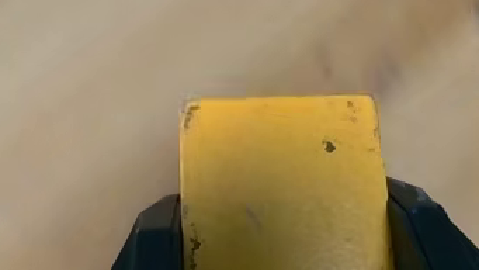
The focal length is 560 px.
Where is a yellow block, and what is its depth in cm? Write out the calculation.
Location: (283, 190)
Edges: (182, 206), (387, 198)
Size in the image = sqrt((387 - 182)^2 + (206 - 198)^2) = 205 px
Actual size: about 3.8 cm
Depth = focal length * actual size / size in the image = 560 * 3.8 / 205 = 10.4 cm
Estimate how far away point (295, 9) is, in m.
0.20
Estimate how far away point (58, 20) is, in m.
0.21
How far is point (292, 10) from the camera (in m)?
0.20
